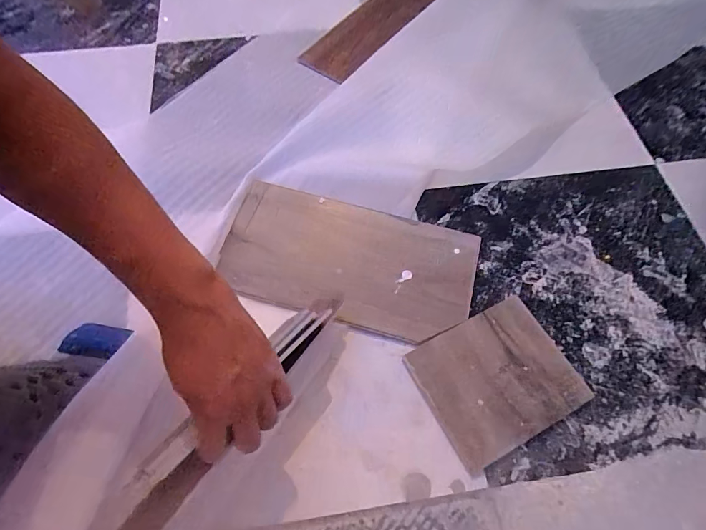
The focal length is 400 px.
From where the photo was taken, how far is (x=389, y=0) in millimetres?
742

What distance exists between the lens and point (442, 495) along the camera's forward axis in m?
0.427

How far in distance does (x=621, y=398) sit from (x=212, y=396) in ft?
1.480

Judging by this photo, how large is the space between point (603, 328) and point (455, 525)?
29.6 cm

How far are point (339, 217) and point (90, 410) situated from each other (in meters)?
0.363

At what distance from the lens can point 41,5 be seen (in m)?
0.770

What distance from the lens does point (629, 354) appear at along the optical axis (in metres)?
0.491

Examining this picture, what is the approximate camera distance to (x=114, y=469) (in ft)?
1.239

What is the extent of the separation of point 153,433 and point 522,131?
598 mm

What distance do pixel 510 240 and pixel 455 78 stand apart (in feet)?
0.901

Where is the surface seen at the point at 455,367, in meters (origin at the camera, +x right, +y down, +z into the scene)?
(0.123, 0.123, 0.482)

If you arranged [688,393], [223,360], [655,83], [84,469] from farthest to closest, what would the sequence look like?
1. [655,83]
2. [688,393]
3. [84,469]
4. [223,360]

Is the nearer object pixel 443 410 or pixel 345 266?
pixel 443 410

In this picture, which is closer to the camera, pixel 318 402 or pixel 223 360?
pixel 223 360

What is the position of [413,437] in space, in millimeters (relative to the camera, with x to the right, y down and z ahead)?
(68, 193, 453)

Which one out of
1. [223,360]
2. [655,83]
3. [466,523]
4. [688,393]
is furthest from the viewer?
[655,83]

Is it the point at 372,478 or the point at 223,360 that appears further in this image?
the point at 372,478

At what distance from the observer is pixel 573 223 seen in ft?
1.882

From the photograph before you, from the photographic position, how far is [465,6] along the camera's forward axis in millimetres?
734

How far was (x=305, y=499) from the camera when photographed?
0.427 m

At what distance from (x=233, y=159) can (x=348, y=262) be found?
0.250 meters

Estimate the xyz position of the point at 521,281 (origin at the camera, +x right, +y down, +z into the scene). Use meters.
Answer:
(0.223, 0.021, 0.534)

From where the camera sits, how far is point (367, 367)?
0.490 metres
